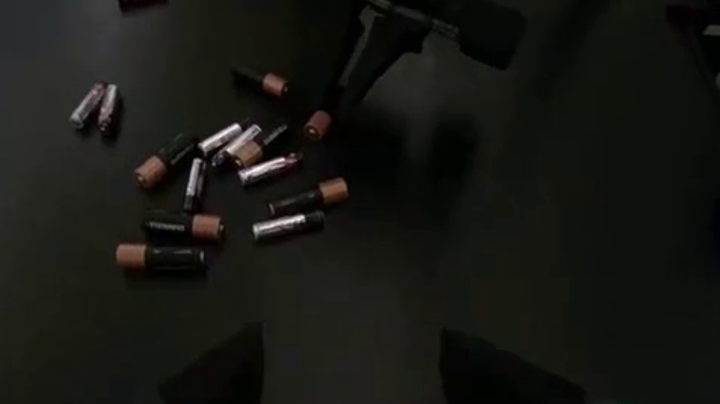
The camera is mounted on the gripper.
Suppose the left side of the image were blacked out. Would the black-and-copper Duracell battery at pixel (175, 153) be hidden? yes
Suppose the dark battery at pixel (172, 223) stays put and the gripper edges right from the camera's view. Does the gap between them shrink? no
